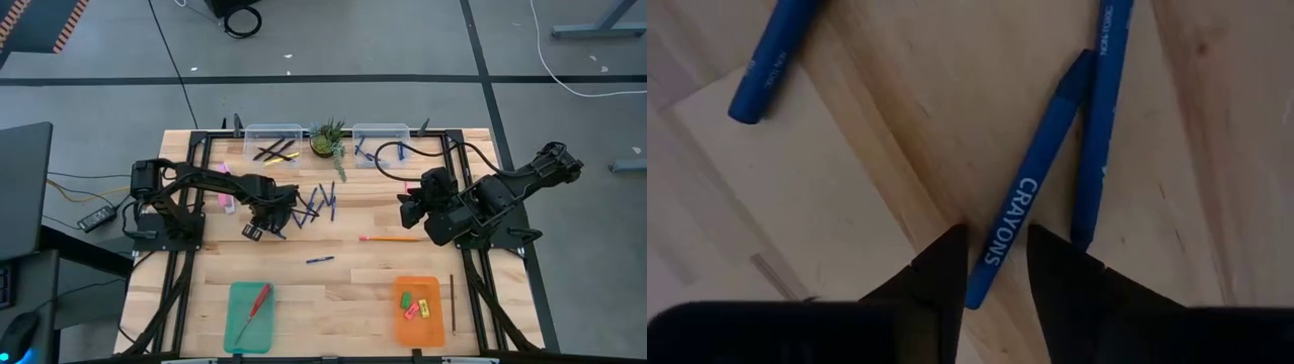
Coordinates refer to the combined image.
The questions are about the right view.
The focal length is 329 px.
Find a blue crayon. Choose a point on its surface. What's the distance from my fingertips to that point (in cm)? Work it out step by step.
Where the fingertips would meet: pixel (1002, 242), depth ≈ 11.0 cm
Blue crayon: pixel (1037, 163), depth ≈ 9.4 cm
Forward = object depth − fingertip depth = 9.4 − 11.0 = -1.6 cm
Right of the fingertips ≈ 0.8 cm
Down from the fingertips ≈ -2.5 cm
Straight-line distance = √(forward² + right² + down²) = √((-1.6)² + 0.8² + (-2.5)²) = 3.1 cm
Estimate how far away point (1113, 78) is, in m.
0.087
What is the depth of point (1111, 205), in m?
0.107
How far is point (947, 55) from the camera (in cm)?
9.1
